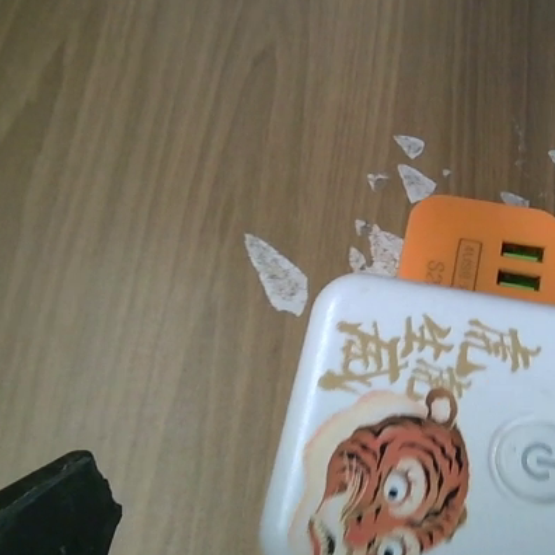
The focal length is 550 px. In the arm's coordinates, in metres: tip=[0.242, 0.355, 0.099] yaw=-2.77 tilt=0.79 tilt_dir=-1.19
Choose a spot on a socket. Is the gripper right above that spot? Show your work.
Socket: pixel (446, 444)
Spot straight below the gripper: (359, 480)
Gap right in the image ≈ 0.015 m
Gap up in the image ≈ 0.006 m
Image right, in the arm's axes = (cos(yaw), sin(yaw)) = (cos(-2.77), sin(-2.77)) = (-0.932, -0.363)
Image up, in the arm's axes = (-sin(yaw), cos(yaw)) = (0.363, -0.932)
Move = gap right × image right + gap up × image up = 0.015 × (-0.932, -0.363) + 0.006 × (0.363, -0.932) = (-0.012, -0.011) m
New position = tip + move = (0.242, 0.355) + (-0.012, -0.011) = (0.230, 0.344) m
Distance to move = √((-0.012)² + (-0.011)²) = 0.016 m
Lined up (within 0.02 m)? 0.016 < 0.02, so yes
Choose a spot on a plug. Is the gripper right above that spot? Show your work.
Plug: pixel (488, 248)
Spot straight below the gripper: (359, 480)
Gap right in the image ≈ 0.040 m
Gap up in the image ≈ 0.066 m
Image right, in the arm's axes = (cos(yaw), sin(yaw)) = (cos(-2.77), sin(-2.77)) = (-0.932, -0.363)
Image up, in the arm's axes = (-sin(yaw), cos(yaw)) = (0.363, -0.932)
Move = gap right × image right + gap up × image up = 0.040 × (-0.932, -0.363) + 0.066 × (0.363, -0.932) = (-0.013, -0.076) m
New position = tip + move = (0.242, 0.355) + (-0.013, -0.076) = (0.229, 0.279) m
Distance to move = √((-0.013)² + (-0.076)²) = 0.077 m
Lined up (within 0.02 m)? 0.077 ≥ 0.02, so no
